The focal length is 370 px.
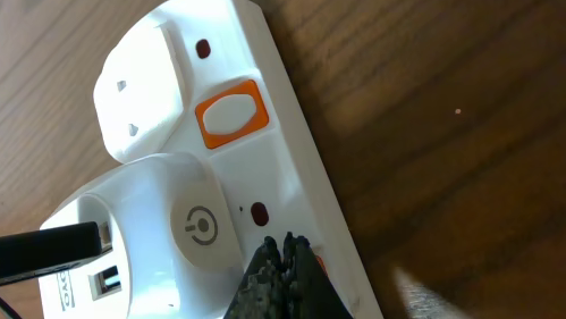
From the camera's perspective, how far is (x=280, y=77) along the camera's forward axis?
11.7 centimetres

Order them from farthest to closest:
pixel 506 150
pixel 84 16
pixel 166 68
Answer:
pixel 84 16 > pixel 166 68 > pixel 506 150

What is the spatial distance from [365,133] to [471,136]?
1.13 inches

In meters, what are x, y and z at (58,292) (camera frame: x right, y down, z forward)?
(-0.063, 0.037, 0.102)

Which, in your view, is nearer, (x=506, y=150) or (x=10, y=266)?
(x=10, y=266)

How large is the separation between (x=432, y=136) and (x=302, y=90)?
0.045 meters

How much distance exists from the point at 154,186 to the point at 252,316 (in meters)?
0.037

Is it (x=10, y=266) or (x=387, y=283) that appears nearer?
(x=10, y=266)

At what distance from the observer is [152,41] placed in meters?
0.122

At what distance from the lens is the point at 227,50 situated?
112 millimetres

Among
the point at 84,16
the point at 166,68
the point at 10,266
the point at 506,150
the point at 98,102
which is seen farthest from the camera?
the point at 84,16

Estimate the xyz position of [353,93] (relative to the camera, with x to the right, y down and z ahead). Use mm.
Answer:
(22, -20, 114)

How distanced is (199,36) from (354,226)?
0.077m

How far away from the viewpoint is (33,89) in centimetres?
24.4

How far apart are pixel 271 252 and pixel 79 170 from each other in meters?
0.165

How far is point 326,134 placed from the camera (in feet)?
0.393

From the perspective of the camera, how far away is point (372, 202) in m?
0.112

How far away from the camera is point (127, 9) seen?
0.591 ft

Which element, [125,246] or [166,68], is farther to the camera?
[166,68]

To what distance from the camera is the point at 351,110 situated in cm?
11.5

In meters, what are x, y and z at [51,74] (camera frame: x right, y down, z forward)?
(-0.148, -0.054, 0.228)

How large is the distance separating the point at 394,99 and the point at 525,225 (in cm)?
4.6

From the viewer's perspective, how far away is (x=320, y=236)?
0.102 meters
